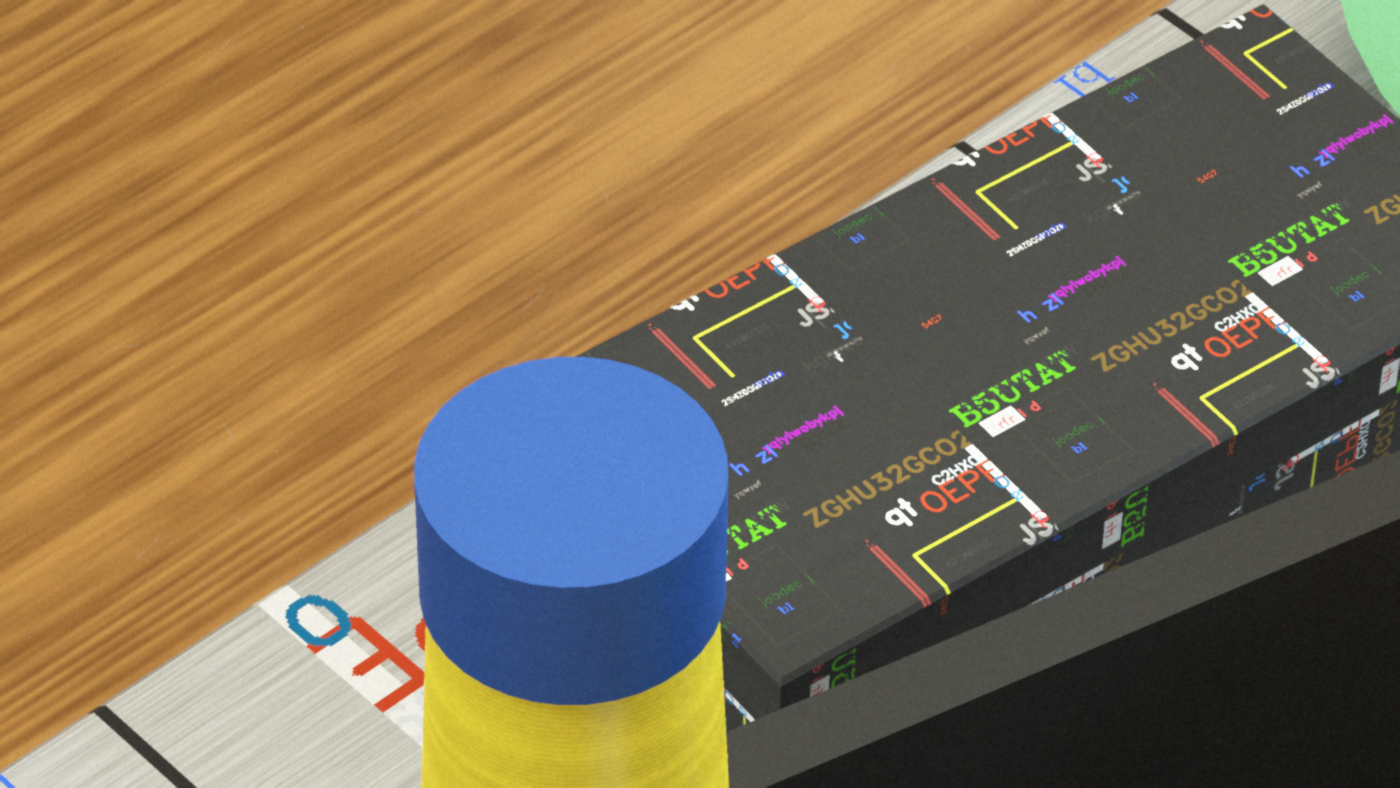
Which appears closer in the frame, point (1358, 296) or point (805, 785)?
point (805, 785)

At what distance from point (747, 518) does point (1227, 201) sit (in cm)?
9.7

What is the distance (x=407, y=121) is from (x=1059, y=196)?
1.21m

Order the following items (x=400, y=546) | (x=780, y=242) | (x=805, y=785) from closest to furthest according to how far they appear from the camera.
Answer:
(x=805, y=785) < (x=400, y=546) < (x=780, y=242)

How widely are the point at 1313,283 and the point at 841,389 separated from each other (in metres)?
0.07

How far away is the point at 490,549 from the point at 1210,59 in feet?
1.13

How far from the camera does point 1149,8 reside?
6.747 feet

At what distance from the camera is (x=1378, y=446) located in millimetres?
806

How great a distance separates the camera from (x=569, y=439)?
518mm

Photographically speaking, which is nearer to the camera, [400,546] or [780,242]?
[400,546]

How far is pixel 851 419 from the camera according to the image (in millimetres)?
779

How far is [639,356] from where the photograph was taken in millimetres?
787

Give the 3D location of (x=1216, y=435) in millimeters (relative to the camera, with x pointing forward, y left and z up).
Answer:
(777, -74, -6)

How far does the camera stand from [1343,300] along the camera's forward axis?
2.613 ft

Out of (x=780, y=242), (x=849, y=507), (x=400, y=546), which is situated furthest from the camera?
(x=780, y=242)

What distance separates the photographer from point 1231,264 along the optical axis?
31.55 inches

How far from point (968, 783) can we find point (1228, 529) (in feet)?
0.16

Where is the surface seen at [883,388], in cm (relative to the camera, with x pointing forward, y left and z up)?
(78.3, -2.7, 0.1)

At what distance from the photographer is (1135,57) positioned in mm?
895

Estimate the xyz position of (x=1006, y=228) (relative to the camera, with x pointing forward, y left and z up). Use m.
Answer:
(0.806, -0.046, 0.025)

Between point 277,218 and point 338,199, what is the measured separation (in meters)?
0.02

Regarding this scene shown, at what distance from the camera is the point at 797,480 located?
77.1cm
